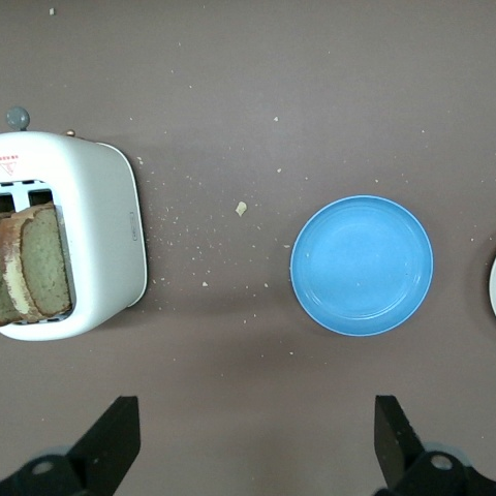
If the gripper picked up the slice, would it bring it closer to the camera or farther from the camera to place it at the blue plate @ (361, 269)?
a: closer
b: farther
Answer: b
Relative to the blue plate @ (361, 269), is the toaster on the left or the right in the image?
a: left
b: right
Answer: a
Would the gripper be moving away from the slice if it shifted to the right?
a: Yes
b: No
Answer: a
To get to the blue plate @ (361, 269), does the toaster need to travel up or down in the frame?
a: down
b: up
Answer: a
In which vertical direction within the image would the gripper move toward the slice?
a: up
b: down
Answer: a
